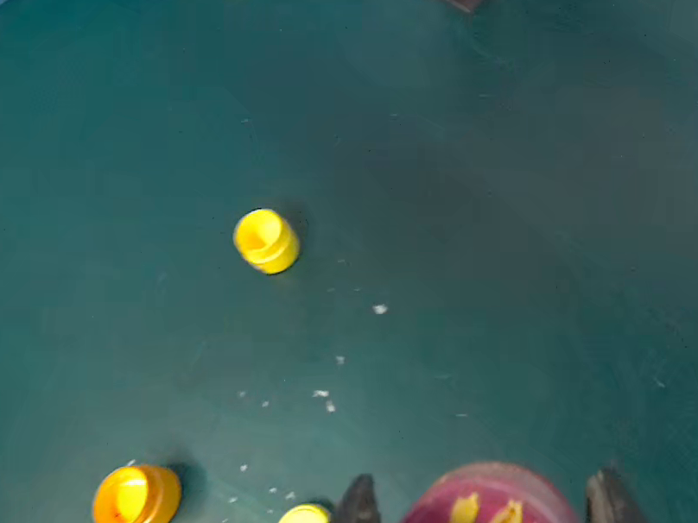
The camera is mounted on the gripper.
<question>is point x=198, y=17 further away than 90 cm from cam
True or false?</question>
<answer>false</answer>
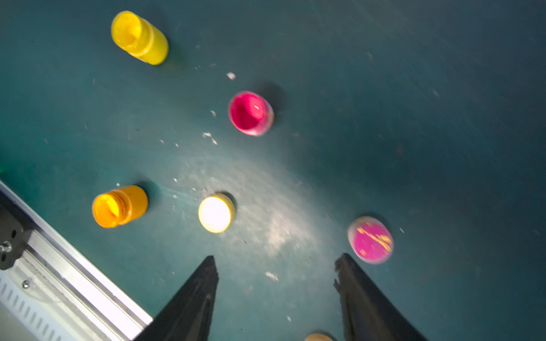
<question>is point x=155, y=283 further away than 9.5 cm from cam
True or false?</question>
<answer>true</answer>
